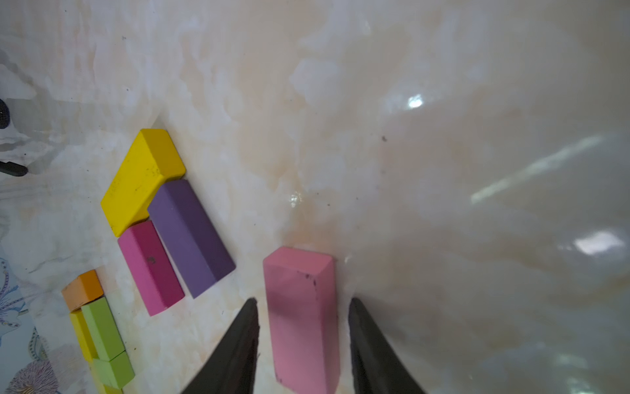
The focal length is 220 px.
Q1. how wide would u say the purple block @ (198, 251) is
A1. I'd put it at 3.1 centimetres.

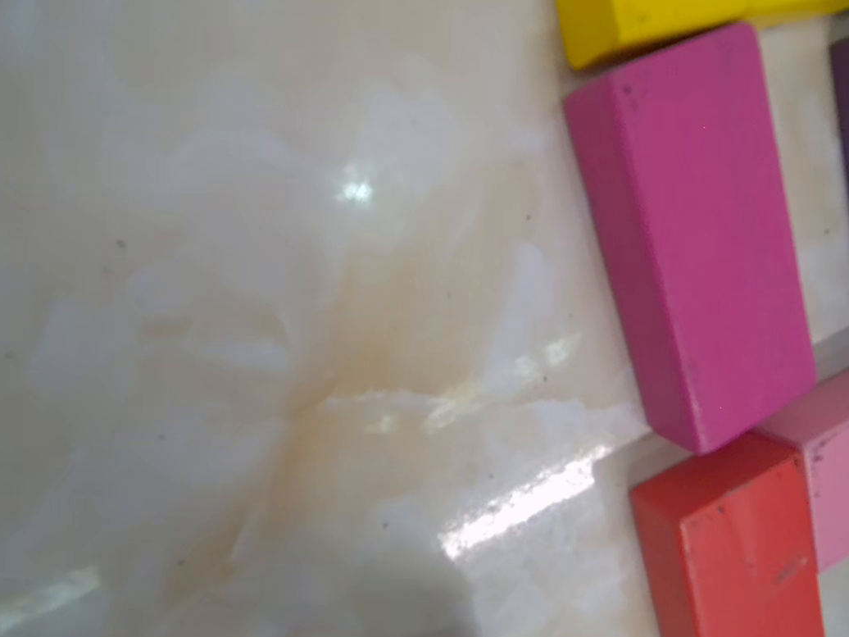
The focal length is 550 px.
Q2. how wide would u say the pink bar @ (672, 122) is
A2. I'd put it at 3.1 centimetres.

